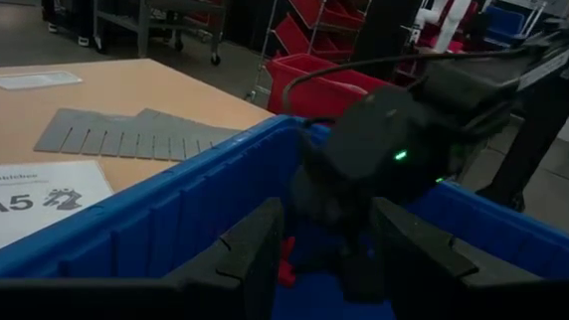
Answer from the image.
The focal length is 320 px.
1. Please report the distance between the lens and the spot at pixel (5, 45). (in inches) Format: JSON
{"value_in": 111.2}
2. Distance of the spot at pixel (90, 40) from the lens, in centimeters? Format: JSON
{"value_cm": 330.0}
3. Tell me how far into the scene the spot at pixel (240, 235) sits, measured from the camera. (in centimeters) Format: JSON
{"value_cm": 7.7}
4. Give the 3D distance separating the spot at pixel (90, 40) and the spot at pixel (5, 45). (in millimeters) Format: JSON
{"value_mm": 676}
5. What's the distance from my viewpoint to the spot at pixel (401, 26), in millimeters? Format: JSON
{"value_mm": 3484}
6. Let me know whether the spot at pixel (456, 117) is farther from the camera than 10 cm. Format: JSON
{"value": true}
